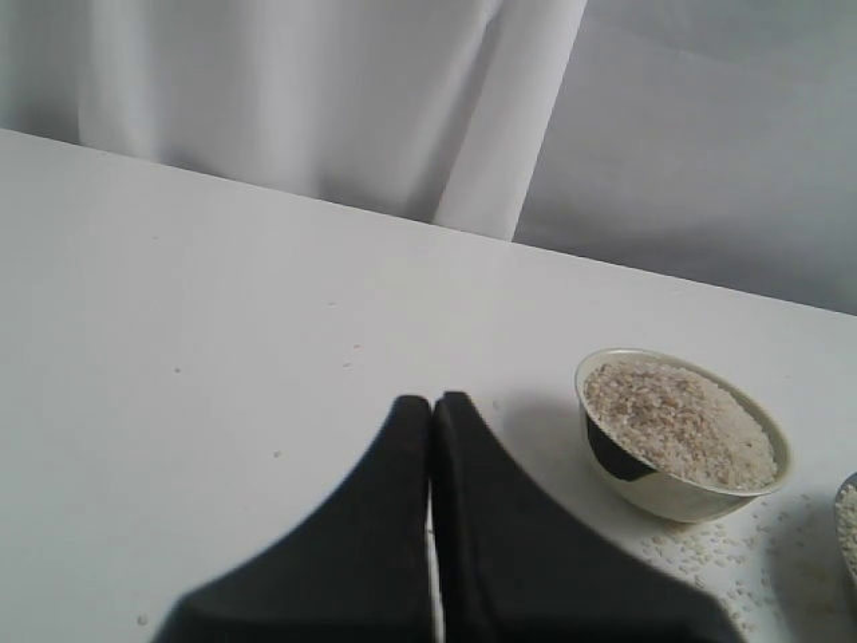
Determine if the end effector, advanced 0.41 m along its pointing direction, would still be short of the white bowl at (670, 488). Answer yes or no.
No

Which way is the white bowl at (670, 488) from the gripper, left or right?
Pretty sure it's right.

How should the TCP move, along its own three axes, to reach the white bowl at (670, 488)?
Move 0.124 m right, 0.142 m down and 0.183 m forward.

